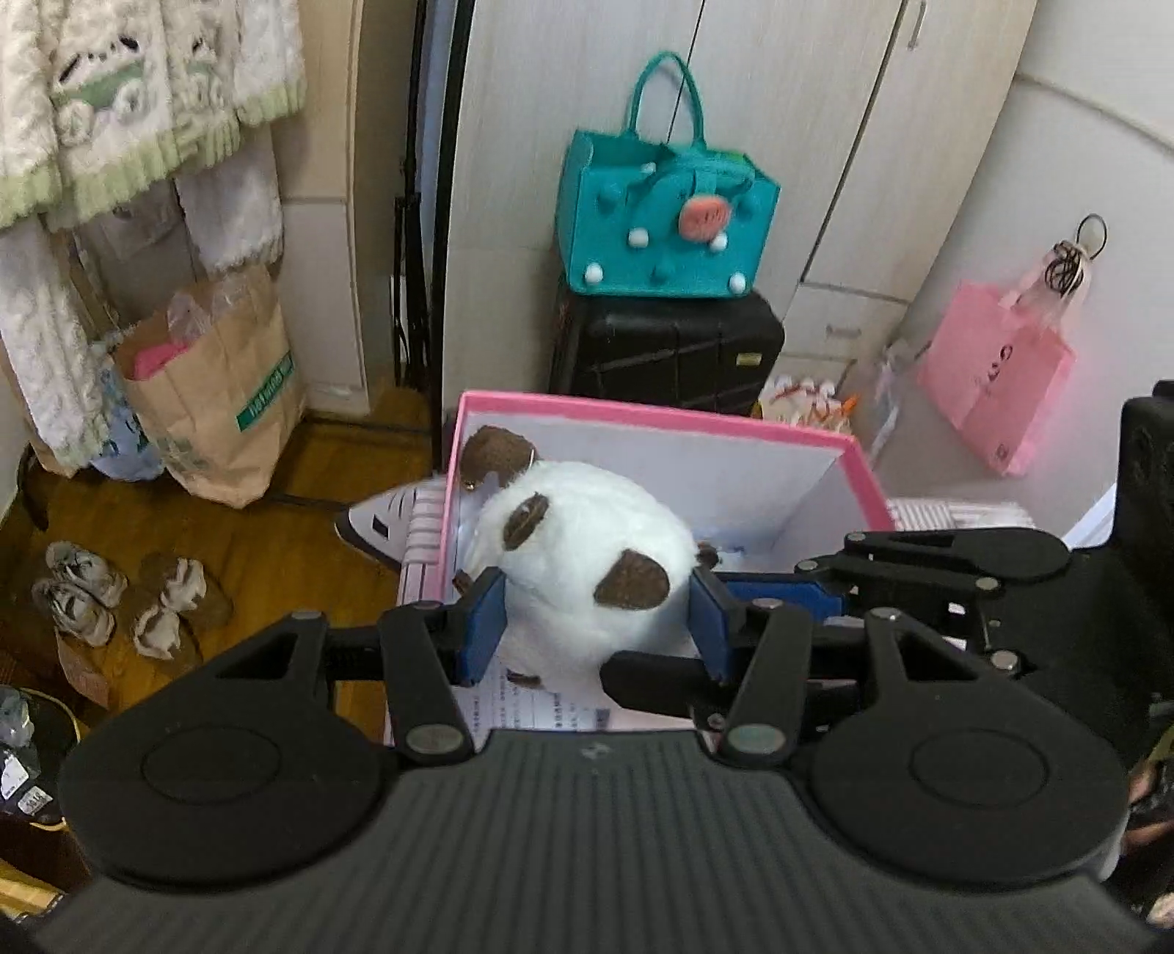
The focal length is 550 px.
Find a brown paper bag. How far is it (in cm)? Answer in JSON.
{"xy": [213, 390], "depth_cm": 70.1}
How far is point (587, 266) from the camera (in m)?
0.73
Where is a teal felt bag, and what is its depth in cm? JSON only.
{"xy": [665, 221], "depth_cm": 69.6}
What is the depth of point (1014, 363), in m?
0.77
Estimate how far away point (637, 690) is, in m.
0.14
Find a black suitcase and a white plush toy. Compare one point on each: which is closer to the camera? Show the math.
Black suitcase: pixel (668, 349), depth: about 80.4 cm
White plush toy: pixel (580, 566), depth: about 14.3 cm
Depths: 14.3 < 80.4
Closer to the camera: white plush toy
